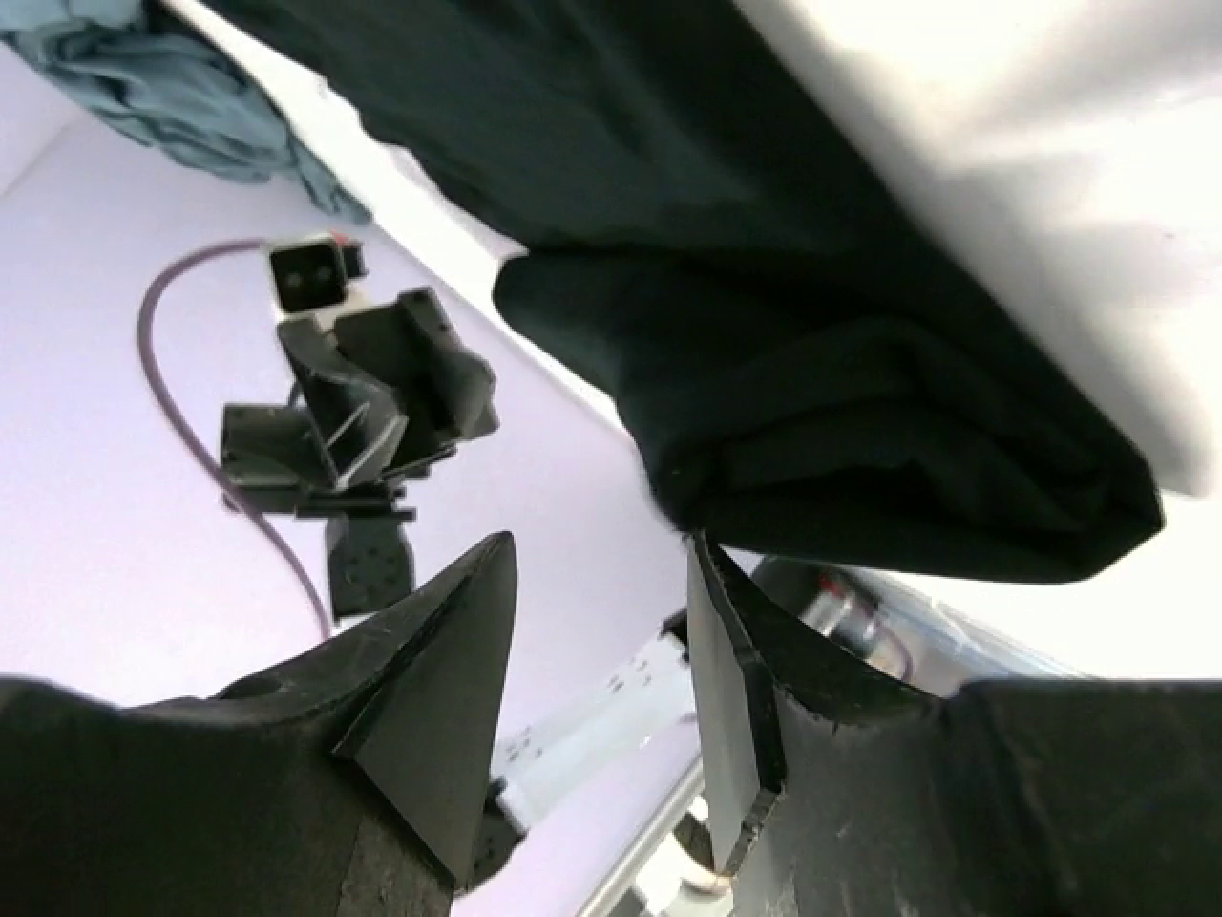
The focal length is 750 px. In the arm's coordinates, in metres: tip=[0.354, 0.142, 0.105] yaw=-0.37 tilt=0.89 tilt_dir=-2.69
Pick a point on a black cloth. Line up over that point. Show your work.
Black cloth: pixel (829, 400)
Spot straight below the gripper: (862, 237)
Gap right in the image ≈ 0.018 m (as if seen from straight overhead; perspective puts the point's pixel left of the landing spot)
Gap up in the image ≈ -0.022 m
Image right, in the arm's axes = (cos(yaw), sin(yaw)) = (cos(-0.37), sin(-0.37)) = (0.932, -0.362)
Image up, in the arm's axes = (-sin(yaw), cos(yaw)) = (0.362, 0.932)
Move = gap right × image right + gap up × image up = 0.018 × (0.932, -0.362) + (-0.022) × (0.362, 0.932) = (0.009, -0.027) m
New position = tip + move = (0.354, 0.142) + (0.009, -0.027) = (0.363, 0.115) m
Length of the move = √(0.009² + (-0.027)²) = 0.028 m
Lined up already (within 0.02 m)? 0.028 ≥ 0.02, so no
